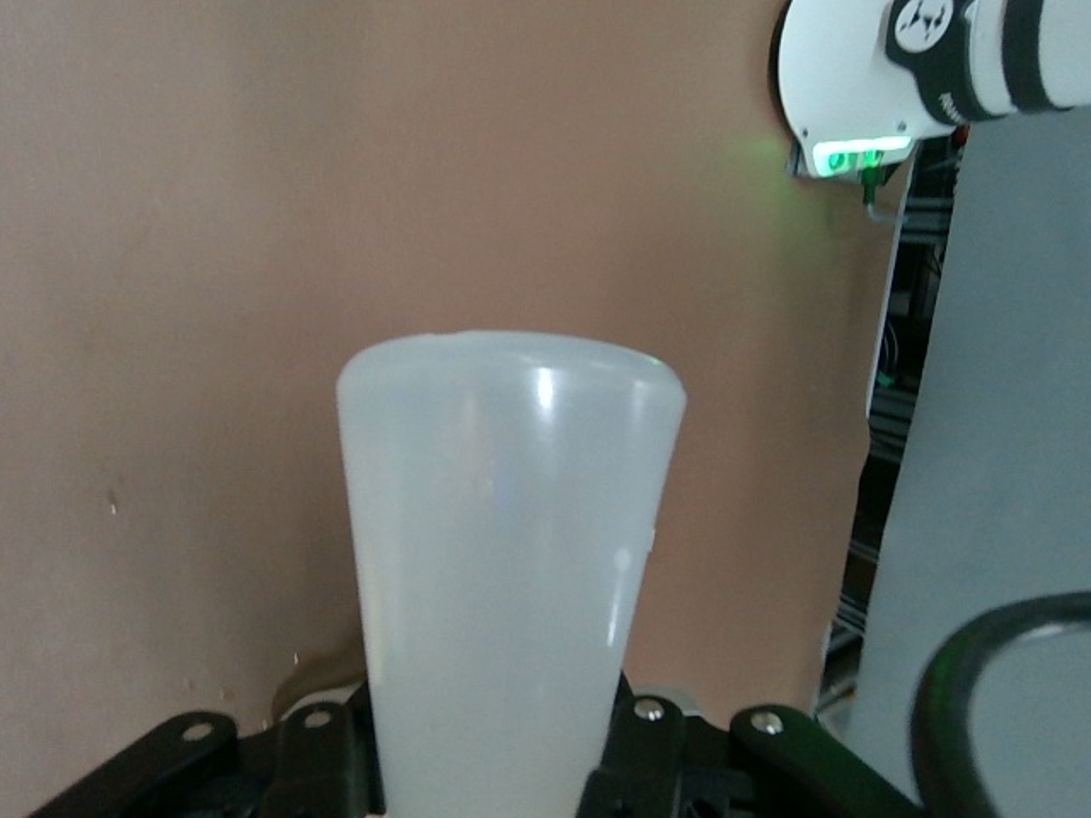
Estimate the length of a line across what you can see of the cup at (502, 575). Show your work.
Real size ≈ 5.2 cm
Opposite edges: (358, 575), (641, 575)
Size in the image = 641 − 358 = 283 px
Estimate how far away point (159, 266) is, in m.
0.333
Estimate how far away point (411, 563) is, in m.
0.114
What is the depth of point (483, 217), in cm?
42.6
